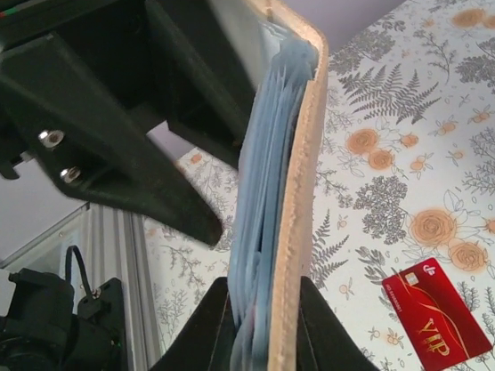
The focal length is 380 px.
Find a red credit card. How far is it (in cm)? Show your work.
Location: (442, 330)
Edge pixels: (406, 330), (463, 301)
Apparent span = √((463 − 406)² + (330 − 301)²) = 64 px
Actual span ≈ 5.3 cm
Depth = focal length × actual span ÷ apparent span = 380 × 5.3 ÷ 64 = 31.5 cm
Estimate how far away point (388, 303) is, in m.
0.344
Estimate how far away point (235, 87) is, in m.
0.126
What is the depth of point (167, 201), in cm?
11.3
